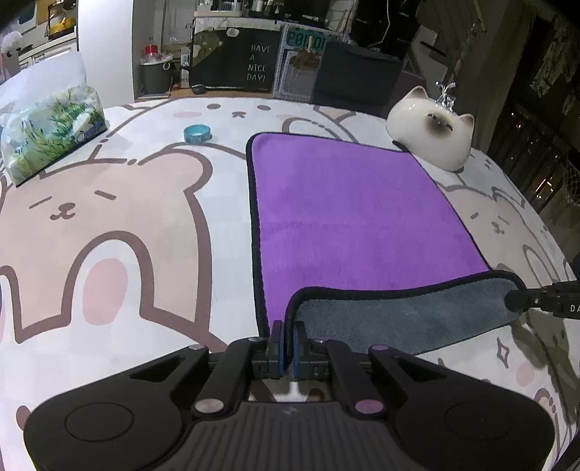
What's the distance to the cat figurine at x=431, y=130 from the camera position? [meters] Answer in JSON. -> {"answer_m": 0.390}
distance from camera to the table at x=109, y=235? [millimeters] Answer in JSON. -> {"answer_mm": 215}
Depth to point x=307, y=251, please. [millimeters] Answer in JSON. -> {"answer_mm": 240}
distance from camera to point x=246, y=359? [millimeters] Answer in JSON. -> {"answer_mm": 91}
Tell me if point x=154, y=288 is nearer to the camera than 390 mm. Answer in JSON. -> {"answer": true}
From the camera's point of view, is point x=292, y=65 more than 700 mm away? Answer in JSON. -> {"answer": true}
